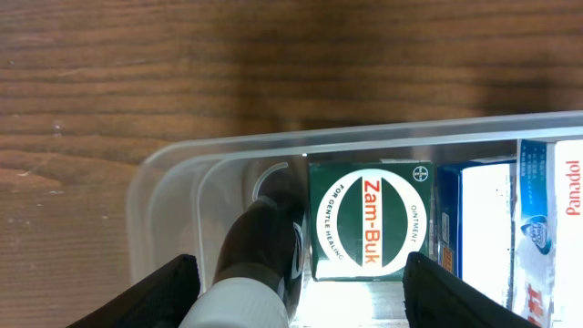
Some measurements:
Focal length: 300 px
Question: How far ahead, along the approach direction, is the green box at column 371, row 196 from the gripper fingers? Roughly is fine. Write numbers in words.
Answer: six centimetres

Question: gripper to the green box: go left or go right?
Answer: right

